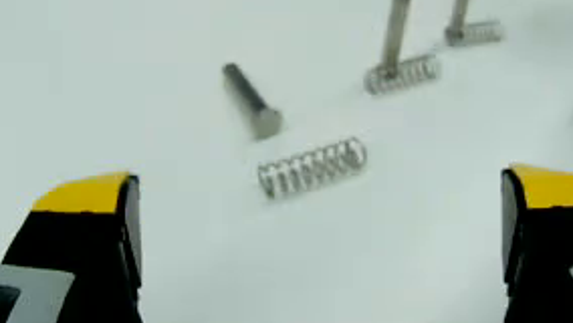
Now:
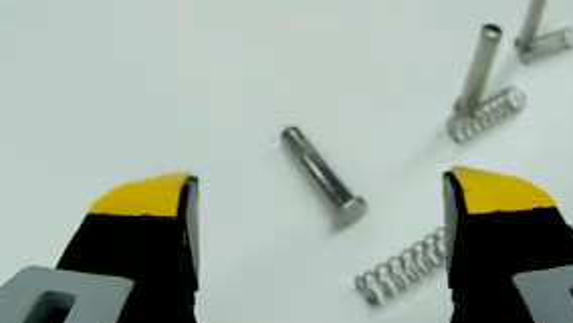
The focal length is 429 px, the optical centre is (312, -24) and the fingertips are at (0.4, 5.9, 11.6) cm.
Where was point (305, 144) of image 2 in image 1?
[239, 72]
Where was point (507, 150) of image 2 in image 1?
[422, 105]
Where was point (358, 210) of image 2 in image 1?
[274, 124]
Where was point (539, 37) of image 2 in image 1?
[467, 25]
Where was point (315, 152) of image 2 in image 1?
[247, 78]
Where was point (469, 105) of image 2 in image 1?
[386, 66]
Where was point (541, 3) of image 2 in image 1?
out of view
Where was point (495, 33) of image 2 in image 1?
out of view
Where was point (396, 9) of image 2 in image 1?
[343, 0]
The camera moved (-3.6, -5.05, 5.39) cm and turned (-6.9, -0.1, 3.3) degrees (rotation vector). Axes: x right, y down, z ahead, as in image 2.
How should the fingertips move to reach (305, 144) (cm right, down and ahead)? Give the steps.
In image 1: (239, 72)
Lens distortion: small
Corrected for the turn = (239, 72) rotated by (6.9, 0.1, -3.3) degrees = (245, 23)
Parallax in y = 23 − 144 = -121 px
Pixels from centre = 23 − (-24) = 47 px
Depth = (focal length × move down − pixels from centre × move ahead) / parallax = (429 × (-5.05) − 47 × 5.39) / (-121) = (-2166.45 − 253.33) / (-121) = -2419.78 / (-121) = 20.0 cm
Right of the camera ≈ -0.4 cm
Down from the camera ≈ 8.3 cm
Offset = (right, down, depth) − fingertips = (-0.4, 8.3, 20.0) − (0.4, 5.9, 11.6) = (-0.8, 2.4, 8.4) cm
Between the fingers? no
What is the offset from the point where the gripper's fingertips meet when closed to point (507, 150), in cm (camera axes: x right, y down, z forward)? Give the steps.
In image 1: (422, 105)
Lens distortion: too large to triangulate
Estimated depth ≈ 20.1 cm
Right of the camera ≈ 10.5 cm
Down from the camera ≈ 9.4 cm
Offset = (right, down, depth) − fingertips = (10.5, 9.4, 20.1) − (0.4, 5.9, 11.6) = (10.1, 3.5, 8.5) cm
Between the fingers? no
